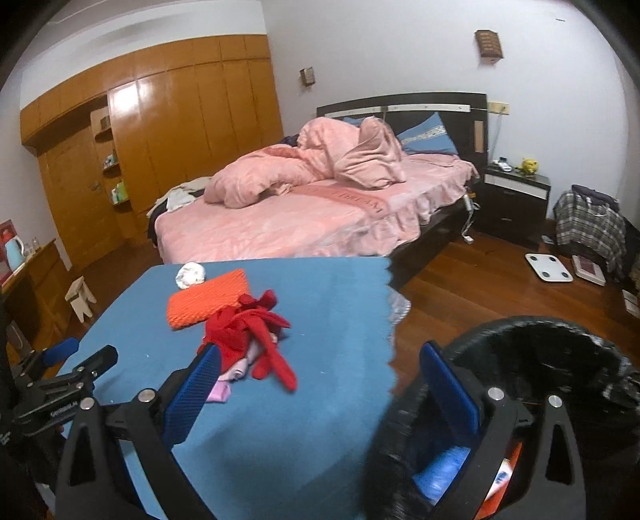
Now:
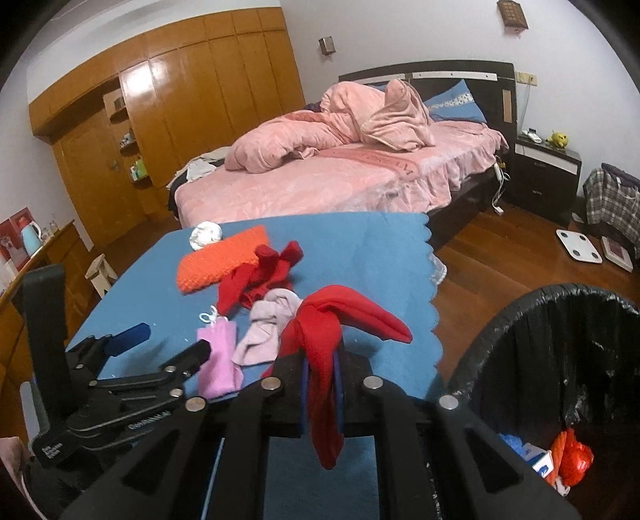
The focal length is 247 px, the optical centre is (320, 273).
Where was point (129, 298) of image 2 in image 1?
[119, 329]
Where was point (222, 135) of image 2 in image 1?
[201, 162]
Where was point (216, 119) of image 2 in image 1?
[197, 147]
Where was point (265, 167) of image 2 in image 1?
[242, 203]
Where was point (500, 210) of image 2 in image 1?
[470, 239]
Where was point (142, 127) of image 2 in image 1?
[125, 150]
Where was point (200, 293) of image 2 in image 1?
[188, 330]
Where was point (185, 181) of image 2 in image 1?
[165, 210]
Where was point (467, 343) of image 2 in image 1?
hidden
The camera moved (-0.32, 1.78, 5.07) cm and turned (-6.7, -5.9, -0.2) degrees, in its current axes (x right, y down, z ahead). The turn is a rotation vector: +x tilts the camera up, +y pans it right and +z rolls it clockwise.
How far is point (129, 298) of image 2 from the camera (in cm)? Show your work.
Same point in image 1: (119, 329)
Lens distortion: too large to triangulate
Estimated depth ≈ 34.4 cm
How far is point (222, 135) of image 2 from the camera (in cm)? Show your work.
Same point in image 1: (201, 162)
Lens distortion: too large to triangulate
Estimated depth ≈ 255.6 cm
